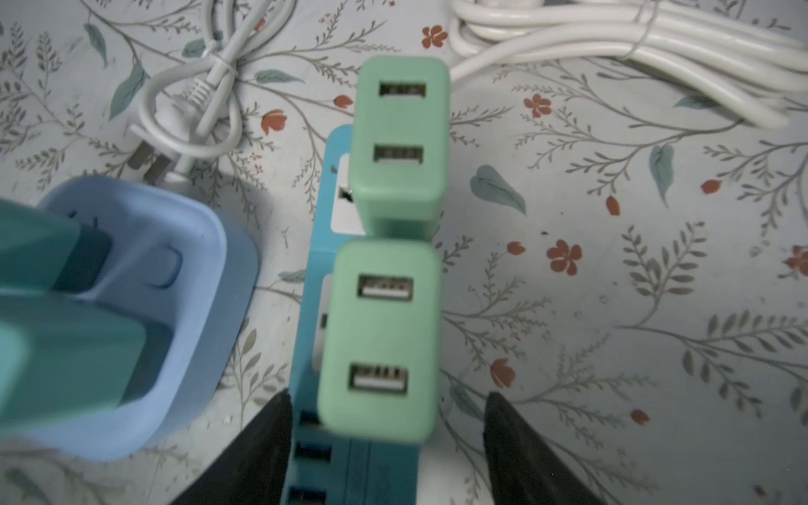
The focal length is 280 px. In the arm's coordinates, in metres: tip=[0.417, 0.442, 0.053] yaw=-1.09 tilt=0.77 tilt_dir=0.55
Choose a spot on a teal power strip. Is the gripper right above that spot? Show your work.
Teal power strip: pixel (306, 358)
Going straight down, the gripper lands at: (386, 407)
Offset right in the image ≈ -0.028 m
Offset up in the image ≈ 0.015 m
Image right, in the arm's axes = (cos(yaw), sin(yaw)) = (cos(-1.09), sin(-1.09)) = (0.462, -0.887)
Image up, in the arm's axes = (-sin(yaw), cos(yaw)) = (0.887, 0.462)
Move = offset right · image right + offset up · image up = -0.028 · (0.462, -0.887) + 0.015 · (0.887, 0.462) = (0.000, 0.032) m
Goal = tip + move = (0.417, 0.442) + (0.000, 0.032) = (0.417, 0.474) m
Length of the move = √(0.000² + 0.032²) = 0.032 m
Lined up (within 0.02 m)? 0.032 ≥ 0.02, so no
